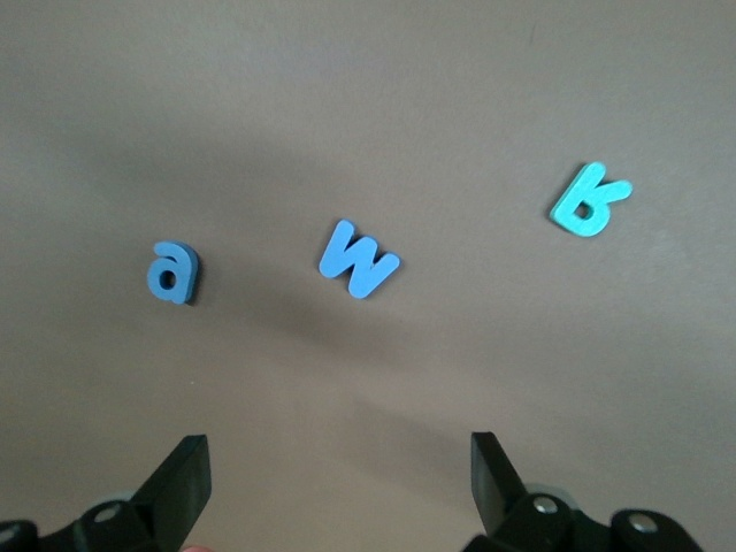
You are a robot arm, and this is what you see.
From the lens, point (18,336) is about 27.1 cm away.
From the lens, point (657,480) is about 25.7 cm away.
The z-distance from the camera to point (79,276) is 26.1 cm.
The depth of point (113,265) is 25.8 cm.
